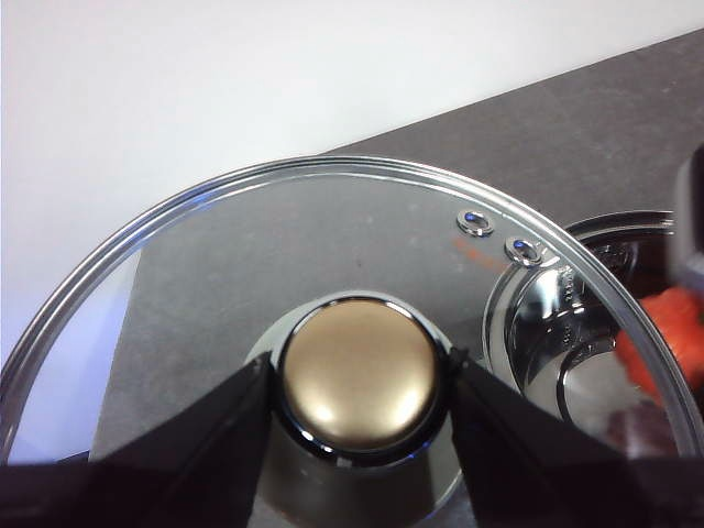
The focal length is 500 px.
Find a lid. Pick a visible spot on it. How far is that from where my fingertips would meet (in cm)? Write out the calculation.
Where the fingertips would meet: pixel (360, 365), depth ≈ 13.3 cm
Lid: pixel (167, 307), depth ≈ 69.1 cm
Ahead = object depth - fingertip depth = 69.1 - 13.3 = 55.8 cm
Right of the fingertips ≈ -26.6 cm
Down from the fingertips ≈ 3.2 cm
Straight-line distance = √(ahead² + right² + down²) = √(55.8² + (-26.6)² + 3.2²) = 61.9 cm
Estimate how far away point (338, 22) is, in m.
0.681
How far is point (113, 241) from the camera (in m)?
0.188
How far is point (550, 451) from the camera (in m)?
0.080
